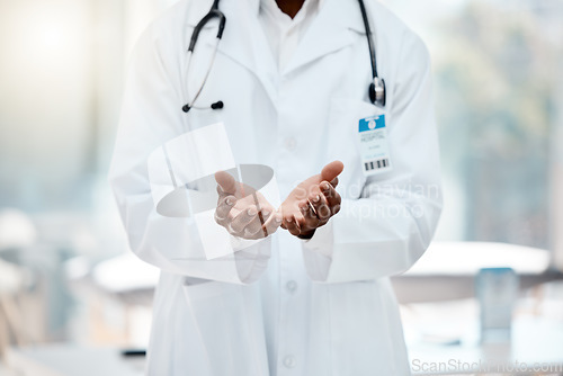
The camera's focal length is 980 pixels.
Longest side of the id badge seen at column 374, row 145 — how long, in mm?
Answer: Roughly 88 mm.
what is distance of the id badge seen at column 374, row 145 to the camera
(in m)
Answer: Maybe 1.501 m.
